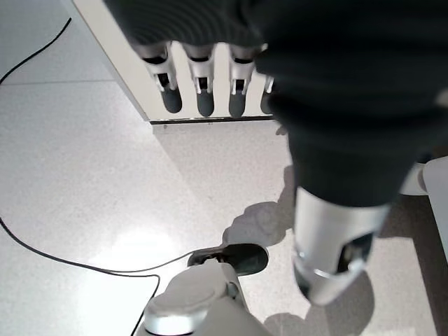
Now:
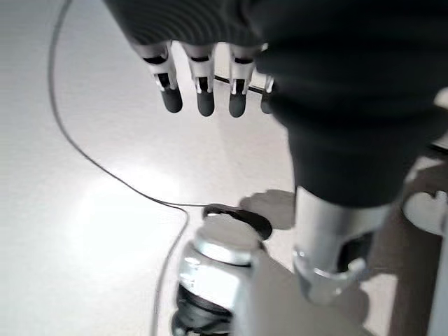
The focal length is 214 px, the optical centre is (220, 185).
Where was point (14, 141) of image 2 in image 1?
out of view
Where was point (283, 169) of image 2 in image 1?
[255, 187]
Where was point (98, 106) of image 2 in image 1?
[42, 193]
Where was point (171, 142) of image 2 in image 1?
[131, 202]
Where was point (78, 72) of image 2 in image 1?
[12, 167]
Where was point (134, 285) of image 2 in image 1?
out of view
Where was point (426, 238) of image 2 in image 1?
[419, 203]
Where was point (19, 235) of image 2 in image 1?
out of view
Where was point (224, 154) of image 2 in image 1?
[190, 194]
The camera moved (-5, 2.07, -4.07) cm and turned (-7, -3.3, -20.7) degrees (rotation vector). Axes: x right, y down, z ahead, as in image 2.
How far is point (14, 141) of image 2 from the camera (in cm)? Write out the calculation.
Match in image 1: out of view, so can't triangulate
Depth by eye: about 61.7 cm
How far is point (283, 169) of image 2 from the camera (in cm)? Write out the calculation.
Match in image 1: (255, 187)
Lens distortion: small
With the camera's turn undone = (255, 187) rotated by (7, 3.3, 20.7) degrees = (269, 176)
Shift in x = 269 - 283 = -14 px
Pixels from centre = 269 - 220 = 49 px
Depth = (focal length * move right - pixels from centre * move ahead) / shift = (214 * (-5) - 49 * (-4.07)) / (-14) = (-1070 - (-199.43)) / (-14) = -870.57 / (-14) = 62.2 cm
